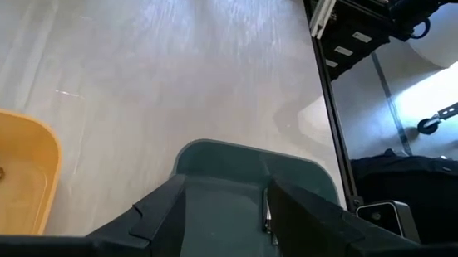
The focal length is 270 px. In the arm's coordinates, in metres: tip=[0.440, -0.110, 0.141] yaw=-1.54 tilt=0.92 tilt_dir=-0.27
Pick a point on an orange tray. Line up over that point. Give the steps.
Orange tray: at (22, 187)
Spot straight below the gripper: (146, 240)
Error right in the picture ≈ -0.099 m
Error up in the picture ≈ 0.030 m
Picture right, in the arm's axes = (cos(yaw), sin(yaw)) = (cos(-1.54), sin(-1.54)) = (0.031, -1.000)
Picture up, in the arm's axes = (-sin(yaw), cos(yaw)) = (1.000, 0.031)
Move = error right × picture right + error up × picture up = -0.099 × (0.031, -1.000) + 0.030 × (1.000, 0.031) = (0.027, 0.100) m
Goal = tip + move = (0.440, -0.110) + (0.027, 0.100) = (0.467, -0.010) m
Distance to move = √(0.027² + 0.100²) = 0.104 m
Lined up already (within 0.02 m)? 0.104 ≥ 0.02, so no
